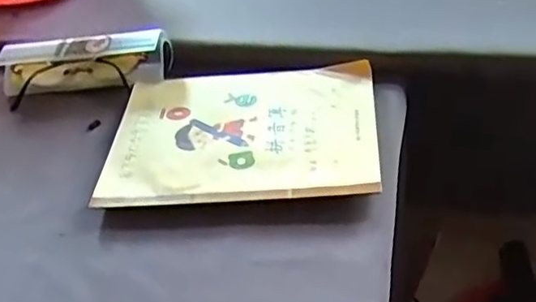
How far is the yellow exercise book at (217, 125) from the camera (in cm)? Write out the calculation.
Endpoints: (109, 149), (378, 131)
Physical span ≈ 21.0 cm
Span in the image = √((378 − 109)² + (149 − 131)²) = 270 px
Focal length ≈ 610 px
Depth = focal length × physical span / span in the image = 610 × 21.0 / 270 = 47.4 cm
